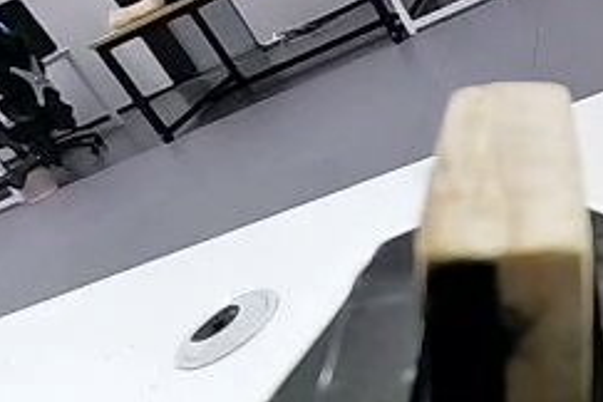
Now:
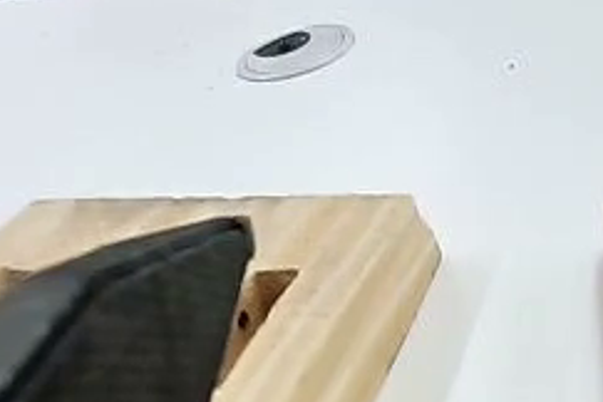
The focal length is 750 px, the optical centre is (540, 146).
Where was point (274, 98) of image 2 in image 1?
[210, 383]
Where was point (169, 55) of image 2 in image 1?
[117, 359]
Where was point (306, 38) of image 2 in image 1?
[236, 311]
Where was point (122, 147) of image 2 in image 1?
out of view
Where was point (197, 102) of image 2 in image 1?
out of view
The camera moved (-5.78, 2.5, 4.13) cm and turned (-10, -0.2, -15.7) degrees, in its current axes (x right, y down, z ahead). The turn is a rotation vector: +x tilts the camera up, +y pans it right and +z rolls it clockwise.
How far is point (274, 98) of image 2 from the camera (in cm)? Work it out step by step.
Match in image 1: (210, 383)
Lens distortion: small
Corrected for the turn = (210, 383) rotated by (10, 0.2, 15.7) degrees = (190, 153)
Parallax in x = 190 - 274 = -84 px
Pixels from centre = 190 - 540 = -350 px
Depth = (focal length * move right - pixels from centre * move ahead) / parallax = (750 * (-5.78) - (-350) * 4.13) / (-84) = (-4335 - (-1445.5)) / (-84) = -2889.5 / (-84) = 34.4 cm
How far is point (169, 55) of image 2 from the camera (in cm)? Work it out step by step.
Match in image 1: (117, 359)
Lens distortion: small
Corrected for the turn = (117, 359) rotated by (10, 0.2, 15.7) degrees = (106, 106)
Parallax in x = 106 - 169 = -63 px
Pixels from centre = 106 - 540 = -434 px
Depth = (focal length * move right - pixels from centre * move ahead) / parallax = (750 * (-5.78) - (-434) * 4.13) / (-63) = (-4335 - (-1792.42)) / (-63) = -2542.58 / (-63) = 40.4 cm
